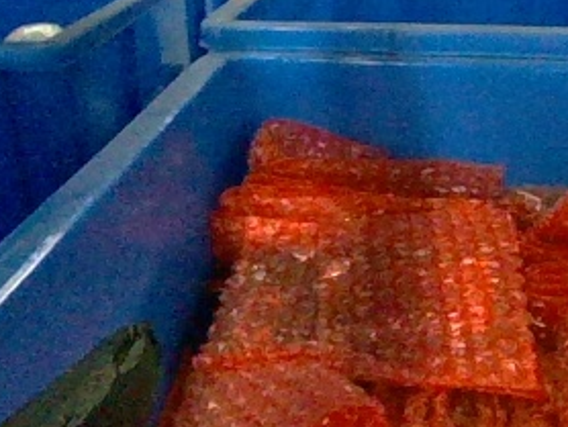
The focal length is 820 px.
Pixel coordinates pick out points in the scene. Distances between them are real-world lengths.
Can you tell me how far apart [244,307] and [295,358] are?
1.88 inches

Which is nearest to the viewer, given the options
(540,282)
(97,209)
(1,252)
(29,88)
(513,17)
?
(1,252)

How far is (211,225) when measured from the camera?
16.91 inches

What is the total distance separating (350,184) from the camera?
439 mm

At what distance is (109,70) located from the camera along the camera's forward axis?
60.3cm

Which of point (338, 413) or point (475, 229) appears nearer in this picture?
point (338, 413)

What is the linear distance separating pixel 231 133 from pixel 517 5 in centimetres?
52.9

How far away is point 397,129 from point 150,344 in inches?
15.60

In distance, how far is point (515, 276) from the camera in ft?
1.187

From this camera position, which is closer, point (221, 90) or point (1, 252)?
point (1, 252)

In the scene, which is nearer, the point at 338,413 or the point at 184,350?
the point at 338,413

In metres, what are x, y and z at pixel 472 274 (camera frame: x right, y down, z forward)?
(0.085, 0.028, 0.365)

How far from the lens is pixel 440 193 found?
431 millimetres

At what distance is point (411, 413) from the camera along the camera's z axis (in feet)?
0.988

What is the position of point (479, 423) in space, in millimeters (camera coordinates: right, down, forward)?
(72, 78, 300)

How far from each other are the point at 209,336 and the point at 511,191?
18.5 centimetres

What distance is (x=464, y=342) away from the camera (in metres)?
0.330

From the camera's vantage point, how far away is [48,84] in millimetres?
528

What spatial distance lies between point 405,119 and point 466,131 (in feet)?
0.123

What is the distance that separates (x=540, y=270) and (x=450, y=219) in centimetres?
5.2

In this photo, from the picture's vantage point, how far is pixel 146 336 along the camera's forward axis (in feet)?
0.331

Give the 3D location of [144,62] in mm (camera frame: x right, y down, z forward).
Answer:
(-110, -121, 671)

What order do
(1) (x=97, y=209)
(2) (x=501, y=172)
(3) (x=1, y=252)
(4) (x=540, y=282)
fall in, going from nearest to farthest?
(3) (x=1, y=252) < (1) (x=97, y=209) < (4) (x=540, y=282) < (2) (x=501, y=172)
